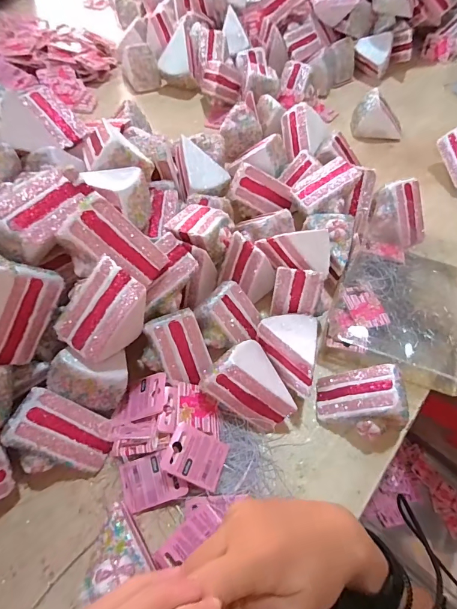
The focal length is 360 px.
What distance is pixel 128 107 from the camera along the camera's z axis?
563 millimetres

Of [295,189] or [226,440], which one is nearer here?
[226,440]

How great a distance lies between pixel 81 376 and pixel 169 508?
0.146 m

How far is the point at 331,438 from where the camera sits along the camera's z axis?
0.354m

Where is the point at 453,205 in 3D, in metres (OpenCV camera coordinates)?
(0.361, -0.156, 0.557)

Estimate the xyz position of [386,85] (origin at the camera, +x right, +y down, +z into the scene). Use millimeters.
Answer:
(333, -454, 756)

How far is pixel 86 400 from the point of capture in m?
0.342

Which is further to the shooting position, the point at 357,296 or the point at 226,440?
the point at 357,296

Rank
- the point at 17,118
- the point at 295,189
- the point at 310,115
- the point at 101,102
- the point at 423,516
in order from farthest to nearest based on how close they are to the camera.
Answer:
the point at 423,516 → the point at 101,102 → the point at 310,115 → the point at 295,189 → the point at 17,118

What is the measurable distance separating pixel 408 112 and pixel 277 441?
73.7cm

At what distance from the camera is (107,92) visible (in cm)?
70.0

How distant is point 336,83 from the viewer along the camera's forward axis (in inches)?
28.30

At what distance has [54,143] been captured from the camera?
0.438 metres

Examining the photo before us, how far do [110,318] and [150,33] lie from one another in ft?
2.065

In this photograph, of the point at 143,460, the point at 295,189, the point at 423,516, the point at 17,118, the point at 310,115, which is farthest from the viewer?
the point at 423,516

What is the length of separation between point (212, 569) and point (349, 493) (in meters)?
0.193

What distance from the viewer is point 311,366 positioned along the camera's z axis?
31.8 centimetres

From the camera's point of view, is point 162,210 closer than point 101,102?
Yes

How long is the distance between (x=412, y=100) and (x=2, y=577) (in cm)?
97.6

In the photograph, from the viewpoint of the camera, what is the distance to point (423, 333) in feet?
1.370

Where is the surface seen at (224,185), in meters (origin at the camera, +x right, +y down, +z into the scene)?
(-0.003, -0.160, 0.501)

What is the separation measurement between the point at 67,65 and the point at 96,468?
0.686 m

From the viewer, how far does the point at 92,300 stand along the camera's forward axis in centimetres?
31.4
